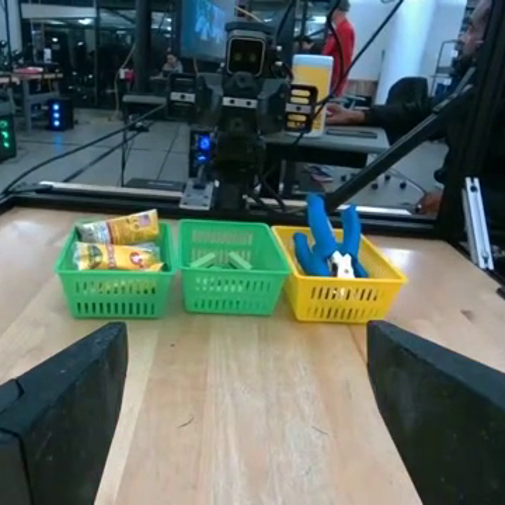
Relative to the jaws, the side-to-side position of the yellow bin at (327,300) is 115 mm right.
The green bin at (223,292) lies roughly 351 mm from the fingertips.
